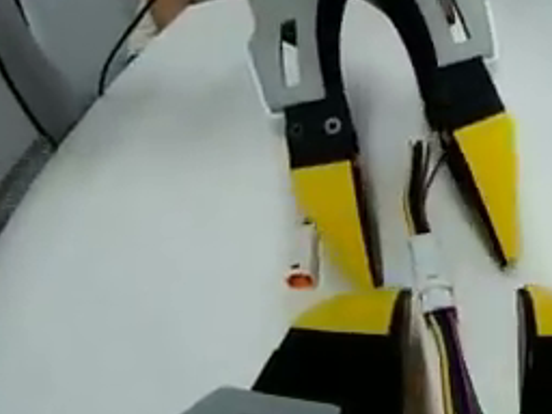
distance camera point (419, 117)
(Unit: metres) 0.220 metres.
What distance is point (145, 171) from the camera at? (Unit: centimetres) 26.2 centimetres.
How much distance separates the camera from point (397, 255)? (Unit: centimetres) 16.1 centimetres.
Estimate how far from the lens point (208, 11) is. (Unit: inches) 20.0 inches.
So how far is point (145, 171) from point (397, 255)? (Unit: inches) 6.3 inches.
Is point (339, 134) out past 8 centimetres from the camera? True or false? True.
